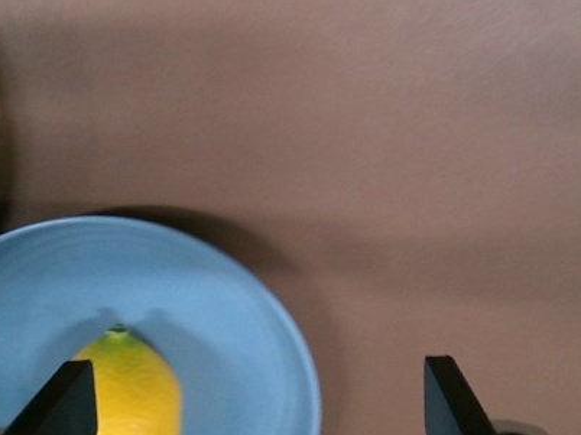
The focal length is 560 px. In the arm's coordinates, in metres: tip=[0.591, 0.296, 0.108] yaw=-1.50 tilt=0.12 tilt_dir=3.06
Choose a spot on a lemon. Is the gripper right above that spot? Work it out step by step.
Lemon: at (125, 421)
Where the gripper would land: (277, 232)
Offset right in the image ~ -0.063 m
Offset up in the image ~ -0.063 m
Image right, in the arm's axes = (cos(yaw), sin(yaw)) = (cos(-1.50), sin(-1.50)) = (0.071, -0.997)
Image up, in the arm's axes = (-sin(yaw), cos(yaw)) = (0.997, 0.071)
Move = offset right * image right + offset up * image up = -0.063 * (0.071, -0.997) + (-0.063) * (0.997, 0.071) = (-0.067, 0.058) m
Target = tip + move = (0.591, 0.296) + (-0.067, 0.058) = (0.524, 0.354) m
Distance to move = sqrt((-0.067)**2 + 0.058**2) = 0.089 m
Lined up (within 0.02 m)? 0.089 >= 0.02, so no
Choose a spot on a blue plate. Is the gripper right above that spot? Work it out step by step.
Blue plate: at (239, 334)
Where the gripper would land: (277, 232)
Offset right in the image ~ -0.019 m
Offset up in the image ~ -0.050 m
Image right, in the arm's axes = (cos(yaw), sin(yaw)) = (cos(-1.50), sin(-1.50)) = (0.071, -0.997)
Image up, in the arm's axes = (-sin(yaw), cos(yaw)) = (0.997, 0.071)
Move = offset right * image right + offset up * image up = -0.019 * (0.071, -0.997) + (-0.050) * (0.997, 0.071) = (-0.051, 0.015) m
Target = tip + move = (0.591, 0.296) + (-0.051, 0.015) = (0.540, 0.311) m
Distance to move = sqrt((-0.051)**2 + 0.015**2) = 0.053 m
Lined up (within 0.02 m)? 0.053 >= 0.02, so no
